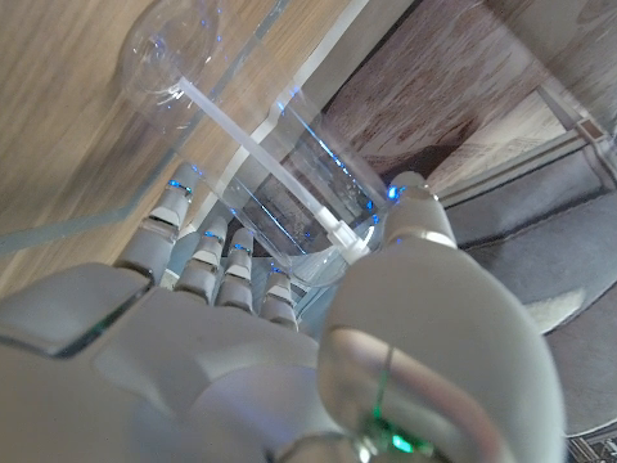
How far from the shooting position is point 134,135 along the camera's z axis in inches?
6.77

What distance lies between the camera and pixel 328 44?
0.344m

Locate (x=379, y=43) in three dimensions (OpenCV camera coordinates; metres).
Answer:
(0.077, -0.194, 0.333)

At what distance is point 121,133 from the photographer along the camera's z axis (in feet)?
0.525

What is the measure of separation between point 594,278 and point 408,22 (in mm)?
335

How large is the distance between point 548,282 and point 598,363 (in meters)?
0.129

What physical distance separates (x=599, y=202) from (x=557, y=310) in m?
0.123

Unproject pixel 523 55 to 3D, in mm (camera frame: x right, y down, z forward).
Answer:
(211, -161, 312)

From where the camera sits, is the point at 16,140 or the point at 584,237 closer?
the point at 16,140

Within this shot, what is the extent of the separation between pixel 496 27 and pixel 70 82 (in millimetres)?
374

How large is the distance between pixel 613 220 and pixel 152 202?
0.481 meters

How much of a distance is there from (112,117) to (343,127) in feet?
0.885

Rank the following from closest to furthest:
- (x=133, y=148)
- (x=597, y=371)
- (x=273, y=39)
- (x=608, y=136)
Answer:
(x=133, y=148) < (x=273, y=39) < (x=608, y=136) < (x=597, y=371)

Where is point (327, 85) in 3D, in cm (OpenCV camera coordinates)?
(2.0, -16.3, 35.4)

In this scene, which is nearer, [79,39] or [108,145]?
[79,39]

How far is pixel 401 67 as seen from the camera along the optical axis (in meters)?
0.333

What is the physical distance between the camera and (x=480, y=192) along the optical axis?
34.3cm

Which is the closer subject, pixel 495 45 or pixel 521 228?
pixel 495 45

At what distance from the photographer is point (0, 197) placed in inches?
4.70

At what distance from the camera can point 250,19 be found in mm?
189

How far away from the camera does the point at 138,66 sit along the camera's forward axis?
0.119m

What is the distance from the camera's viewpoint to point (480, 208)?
1.146 feet

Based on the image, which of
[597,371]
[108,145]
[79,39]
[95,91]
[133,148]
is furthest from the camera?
[597,371]
